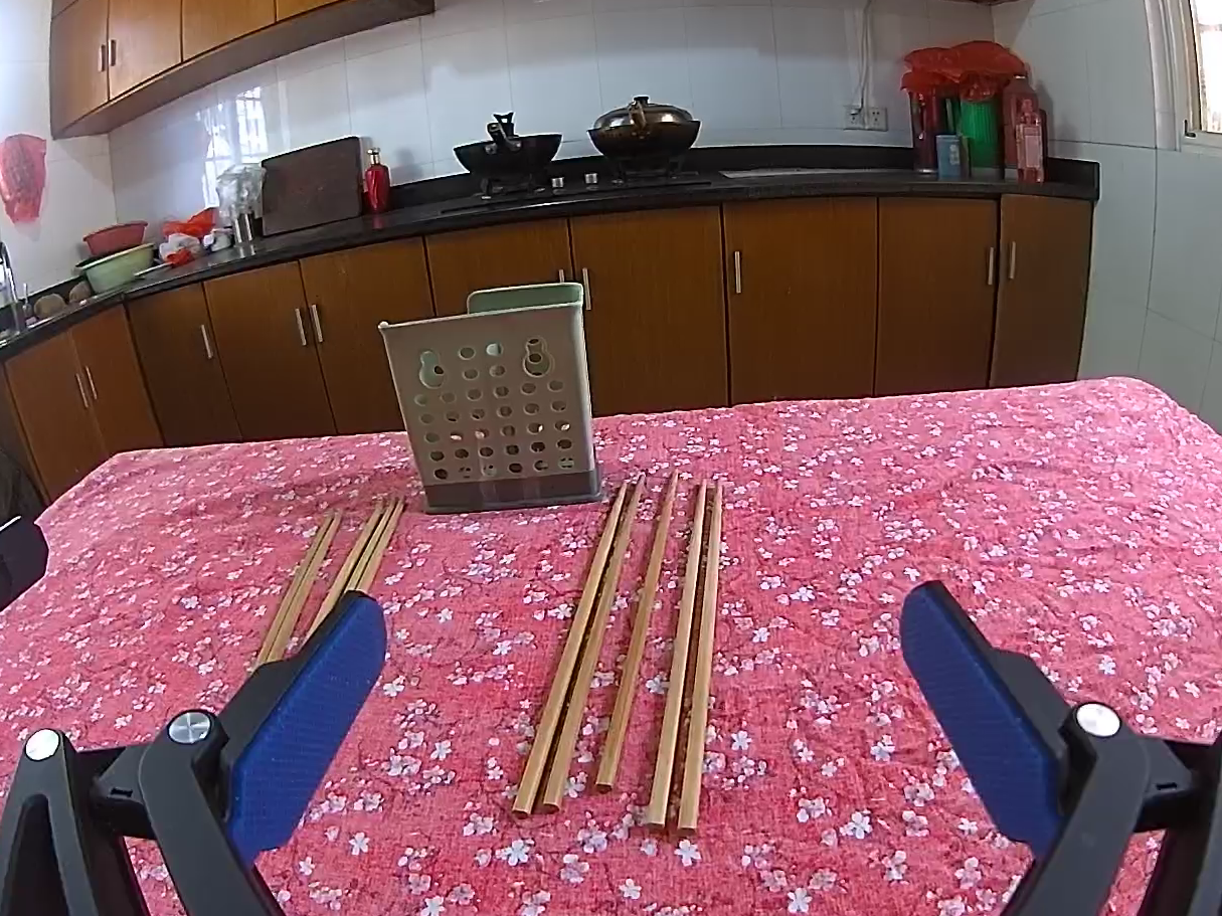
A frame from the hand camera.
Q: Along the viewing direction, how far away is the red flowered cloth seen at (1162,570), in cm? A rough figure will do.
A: 28 cm
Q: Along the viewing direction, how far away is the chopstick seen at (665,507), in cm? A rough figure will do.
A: 41 cm
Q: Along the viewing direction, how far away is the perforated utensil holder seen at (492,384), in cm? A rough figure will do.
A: 40 cm
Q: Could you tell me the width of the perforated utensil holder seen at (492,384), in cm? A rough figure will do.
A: 13 cm
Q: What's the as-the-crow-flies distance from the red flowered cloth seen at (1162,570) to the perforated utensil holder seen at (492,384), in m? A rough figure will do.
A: 0.46 m
